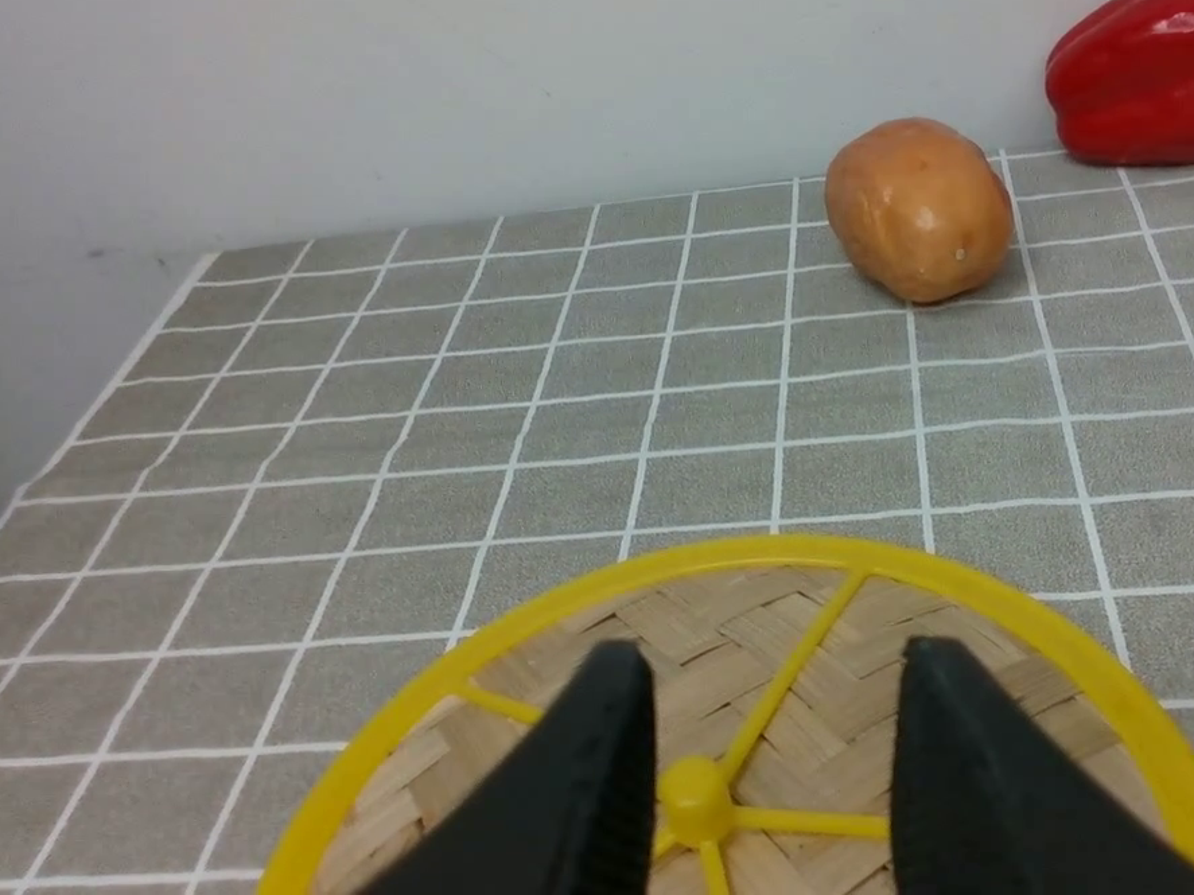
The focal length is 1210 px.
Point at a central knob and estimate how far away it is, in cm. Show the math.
Location: (692, 782)
Endpoints: (684, 757), (706, 840)
Size in pixels = sqrt((706 - 684)^2 + (840 - 757)^2) = 86 px
Real size ≈ 1.7 cm
Depth = focal length * real size / size in pixels = 1210 * 1.7 / 86 = 23.9 cm
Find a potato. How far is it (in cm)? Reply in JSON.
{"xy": [920, 203], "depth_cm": 42.5}
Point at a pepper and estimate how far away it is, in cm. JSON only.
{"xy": [1158, 69], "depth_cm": 47.6}
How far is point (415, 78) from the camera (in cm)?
53.2
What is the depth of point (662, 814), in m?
0.26
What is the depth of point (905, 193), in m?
0.43
